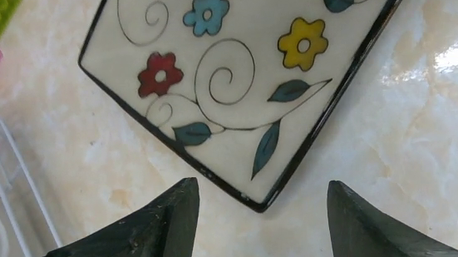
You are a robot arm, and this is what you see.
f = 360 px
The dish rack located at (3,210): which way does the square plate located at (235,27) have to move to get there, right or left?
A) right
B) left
B
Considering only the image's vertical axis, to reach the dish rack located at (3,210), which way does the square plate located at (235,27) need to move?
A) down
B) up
A
